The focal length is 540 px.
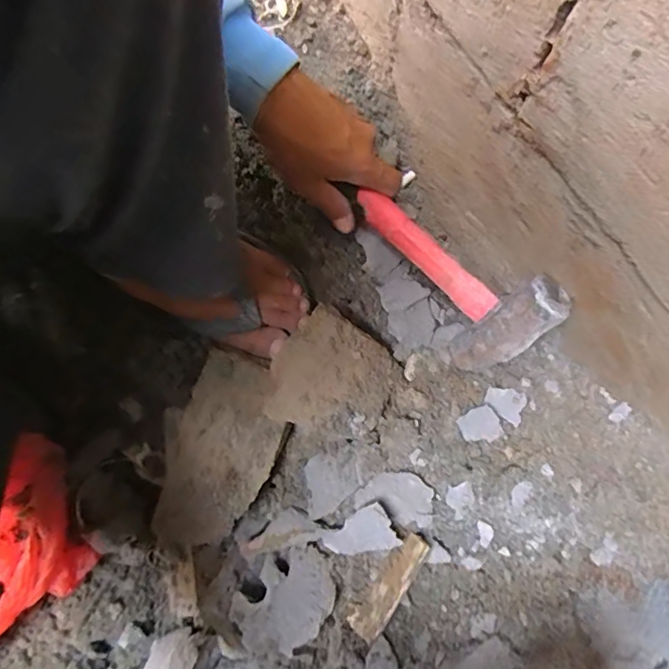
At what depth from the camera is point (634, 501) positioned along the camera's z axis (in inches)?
17.44

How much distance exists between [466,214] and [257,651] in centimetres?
43.5

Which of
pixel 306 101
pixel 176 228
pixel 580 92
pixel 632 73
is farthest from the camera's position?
pixel 306 101

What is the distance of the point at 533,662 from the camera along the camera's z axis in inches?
18.52

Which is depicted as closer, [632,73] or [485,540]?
[632,73]

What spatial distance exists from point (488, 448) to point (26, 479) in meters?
0.44

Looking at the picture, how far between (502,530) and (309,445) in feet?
0.62

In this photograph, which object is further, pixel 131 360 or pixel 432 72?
pixel 131 360

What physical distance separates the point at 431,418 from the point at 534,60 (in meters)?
0.29

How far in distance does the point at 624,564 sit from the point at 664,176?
1.162ft

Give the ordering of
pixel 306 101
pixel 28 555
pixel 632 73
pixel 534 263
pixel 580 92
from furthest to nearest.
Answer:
1. pixel 28 555
2. pixel 534 263
3. pixel 306 101
4. pixel 580 92
5. pixel 632 73

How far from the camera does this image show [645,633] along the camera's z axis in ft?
1.52

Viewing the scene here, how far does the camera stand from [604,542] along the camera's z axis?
470mm

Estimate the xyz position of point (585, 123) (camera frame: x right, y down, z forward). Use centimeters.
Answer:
(14.6, -12.3, 31.2)

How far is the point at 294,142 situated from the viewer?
40.5 centimetres

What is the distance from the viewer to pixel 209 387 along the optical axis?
51.0cm

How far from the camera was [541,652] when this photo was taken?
0.47 metres

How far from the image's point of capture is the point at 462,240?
522 mm

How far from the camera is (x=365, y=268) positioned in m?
0.51

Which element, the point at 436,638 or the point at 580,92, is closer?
the point at 580,92

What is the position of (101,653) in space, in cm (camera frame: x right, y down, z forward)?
(-25.0, 34.2, 58.5)

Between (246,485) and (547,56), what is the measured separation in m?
0.41

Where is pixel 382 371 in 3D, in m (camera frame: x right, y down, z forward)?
(0.043, 0.033, 0.489)
